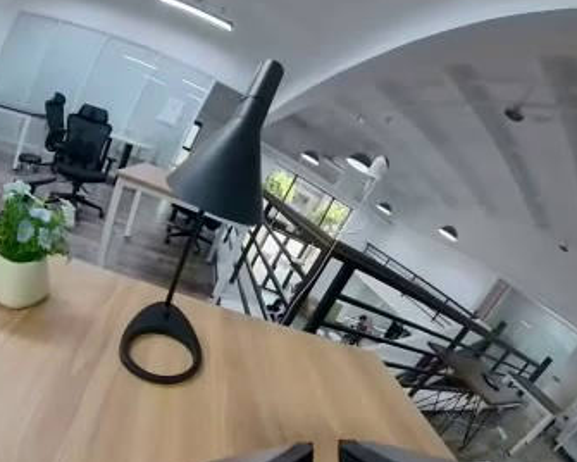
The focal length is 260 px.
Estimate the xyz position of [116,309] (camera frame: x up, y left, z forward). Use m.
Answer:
(-0.134, 0.345, 0.460)

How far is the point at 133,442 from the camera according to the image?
9.08 inches

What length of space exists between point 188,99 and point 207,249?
317.3cm

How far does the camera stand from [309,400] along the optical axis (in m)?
0.449

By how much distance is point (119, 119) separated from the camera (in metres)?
4.380

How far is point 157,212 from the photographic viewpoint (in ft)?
12.398

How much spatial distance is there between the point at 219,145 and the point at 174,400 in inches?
14.61

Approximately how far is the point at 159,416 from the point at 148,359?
0.114 metres

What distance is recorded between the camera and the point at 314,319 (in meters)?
1.282

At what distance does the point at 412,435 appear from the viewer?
1.469ft

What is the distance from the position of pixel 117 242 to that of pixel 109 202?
1.204 metres

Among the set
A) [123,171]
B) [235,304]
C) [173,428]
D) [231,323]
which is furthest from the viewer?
[235,304]

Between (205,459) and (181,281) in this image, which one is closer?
(205,459)

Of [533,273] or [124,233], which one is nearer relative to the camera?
[124,233]

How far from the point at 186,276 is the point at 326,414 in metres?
2.203

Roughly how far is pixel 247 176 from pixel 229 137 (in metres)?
0.062

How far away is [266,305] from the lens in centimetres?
168.6

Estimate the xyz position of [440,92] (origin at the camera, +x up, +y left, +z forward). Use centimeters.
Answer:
(200.1, -193.8, 318.2)

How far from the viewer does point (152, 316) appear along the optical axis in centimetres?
46.9

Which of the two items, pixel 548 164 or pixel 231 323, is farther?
pixel 548 164

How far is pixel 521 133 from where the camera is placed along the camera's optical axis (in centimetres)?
256.8

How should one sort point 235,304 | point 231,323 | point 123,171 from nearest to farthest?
1. point 231,323
2. point 123,171
3. point 235,304

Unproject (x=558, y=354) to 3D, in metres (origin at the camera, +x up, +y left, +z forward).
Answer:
(-2.153, -5.662, 3.285)
